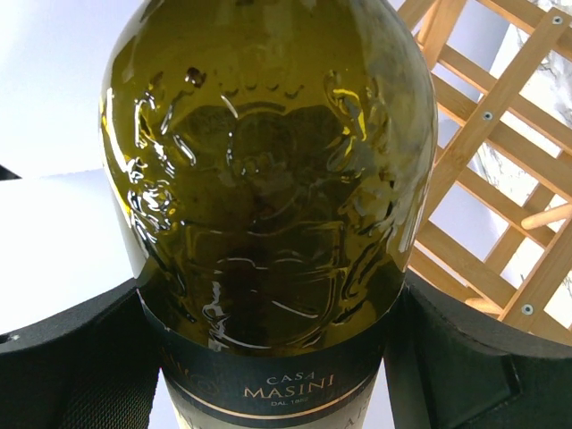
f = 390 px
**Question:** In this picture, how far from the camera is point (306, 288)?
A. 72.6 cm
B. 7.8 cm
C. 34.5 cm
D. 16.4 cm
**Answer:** B. 7.8 cm

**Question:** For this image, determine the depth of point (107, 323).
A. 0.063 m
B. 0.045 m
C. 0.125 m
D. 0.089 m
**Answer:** D. 0.089 m

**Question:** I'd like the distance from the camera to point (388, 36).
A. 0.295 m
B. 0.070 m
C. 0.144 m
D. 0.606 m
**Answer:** B. 0.070 m

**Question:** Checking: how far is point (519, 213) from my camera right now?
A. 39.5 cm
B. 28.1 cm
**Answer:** A. 39.5 cm

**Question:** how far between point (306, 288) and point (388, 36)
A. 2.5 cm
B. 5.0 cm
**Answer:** B. 5.0 cm

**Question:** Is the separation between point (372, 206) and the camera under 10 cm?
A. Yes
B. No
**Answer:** A. Yes

